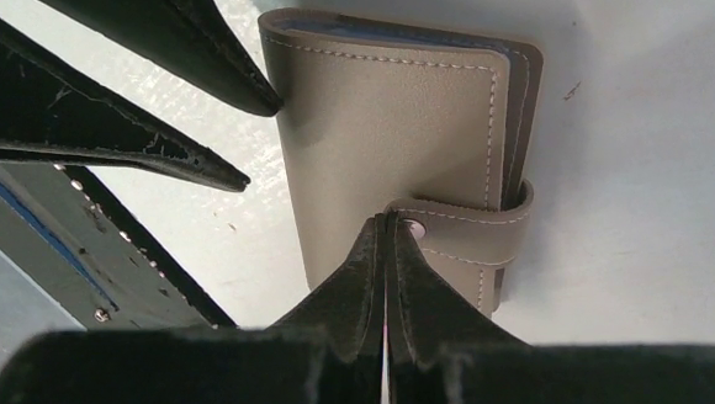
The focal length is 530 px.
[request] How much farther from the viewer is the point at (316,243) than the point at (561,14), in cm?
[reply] Depth difference is 6.0 cm.
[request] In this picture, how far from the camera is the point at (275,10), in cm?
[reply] It's about 15.1 cm away.
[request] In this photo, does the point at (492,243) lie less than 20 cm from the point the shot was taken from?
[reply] Yes.
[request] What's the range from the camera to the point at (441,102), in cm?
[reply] The camera is 12.6 cm from the point at (441,102).
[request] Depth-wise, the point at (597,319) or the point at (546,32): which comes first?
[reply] The nearer one is the point at (546,32).
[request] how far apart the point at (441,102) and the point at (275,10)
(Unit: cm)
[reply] ~5.9 cm
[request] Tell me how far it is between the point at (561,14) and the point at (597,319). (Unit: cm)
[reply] About 10.9 cm, straight-line.
